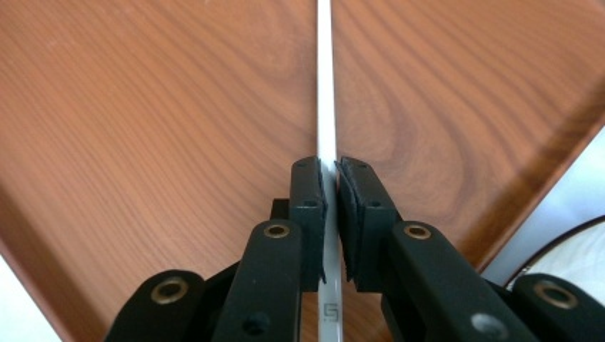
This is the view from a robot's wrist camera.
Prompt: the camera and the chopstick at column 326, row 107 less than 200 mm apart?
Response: yes

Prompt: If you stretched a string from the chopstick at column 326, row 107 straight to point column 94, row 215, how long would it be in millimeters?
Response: 98 mm

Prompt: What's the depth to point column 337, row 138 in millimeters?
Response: 123 mm

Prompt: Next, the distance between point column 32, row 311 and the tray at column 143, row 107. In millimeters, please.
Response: 84 mm

